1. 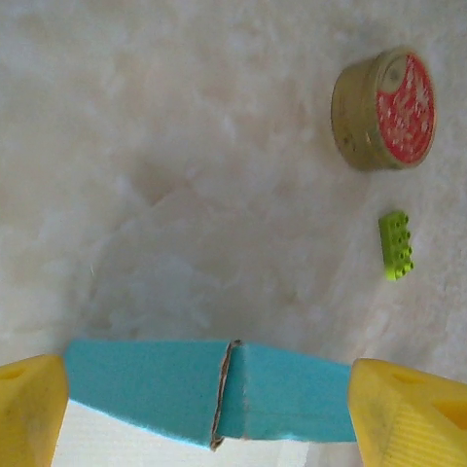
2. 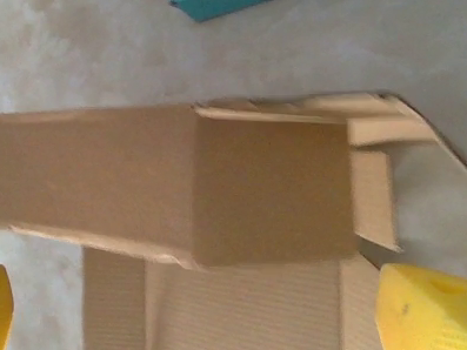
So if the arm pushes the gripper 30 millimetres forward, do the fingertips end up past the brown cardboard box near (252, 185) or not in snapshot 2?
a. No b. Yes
a.
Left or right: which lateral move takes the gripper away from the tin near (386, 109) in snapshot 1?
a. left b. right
a.
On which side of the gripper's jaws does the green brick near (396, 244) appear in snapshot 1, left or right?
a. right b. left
a.
